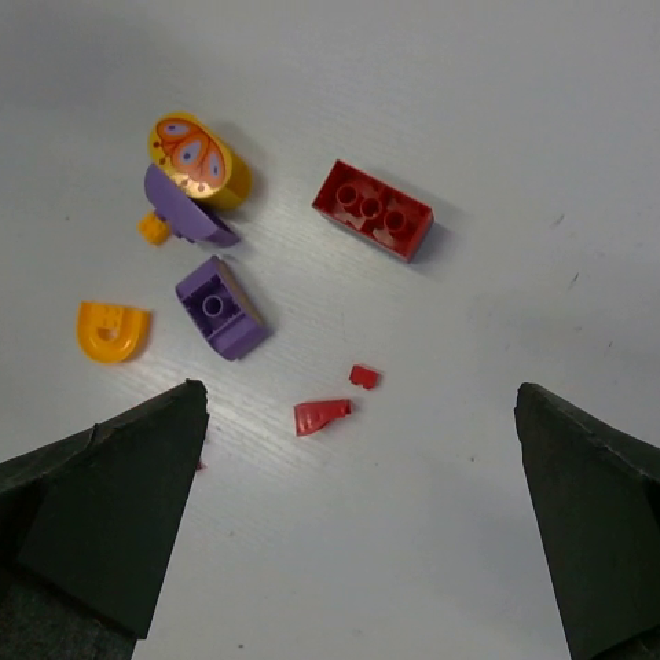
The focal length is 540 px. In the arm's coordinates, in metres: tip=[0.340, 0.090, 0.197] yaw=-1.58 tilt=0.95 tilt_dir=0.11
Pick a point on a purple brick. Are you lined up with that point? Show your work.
Purple brick: at (227, 319)
Going straight down, the gripper lands at: (424, 377)
Error right in the image ≈ -0.122 m
Error up in the image ≈ 0.037 m
Image right, in the arm's axes = (cos(yaw), sin(yaw)) = (cos(-1.58), sin(-1.58)) = (-0.009, -1.000)
Image up, in the arm's axes = (-sin(yaw), cos(yaw)) = (1.000, -0.009)
Move = error right × image right + error up × image up = -0.122 × (-0.009, -1.000) + 0.037 × (1.000, -0.009) = (0.038, 0.122) m
Goal = tip + move = (0.340, 0.090) + (0.038, 0.122) = (0.378, 0.212) m
Distance to move = √(0.038² + 0.122²) = 0.128 m
Lined up (within 0.02 m)? 0.128 ≥ 0.02, so no
